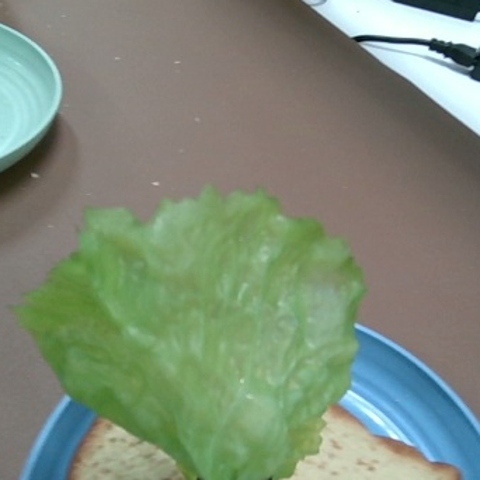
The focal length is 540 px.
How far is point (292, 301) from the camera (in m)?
0.139
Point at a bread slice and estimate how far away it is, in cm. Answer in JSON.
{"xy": [367, 479], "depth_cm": 22.2}
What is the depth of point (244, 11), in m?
0.534
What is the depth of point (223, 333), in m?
0.134
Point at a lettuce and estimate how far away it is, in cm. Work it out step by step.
Position in the image: (195, 323)
Opposite edges: (85, 225), (325, 408)
Size in the image = sqrt((325 - 85)^2 + (408 - 225)^2) = 302 px
Physical size ≈ 7.7 cm
Distance from the camera = focal length * physical size / size in the image = 540 * 7.7 / 302 = 13.8 cm
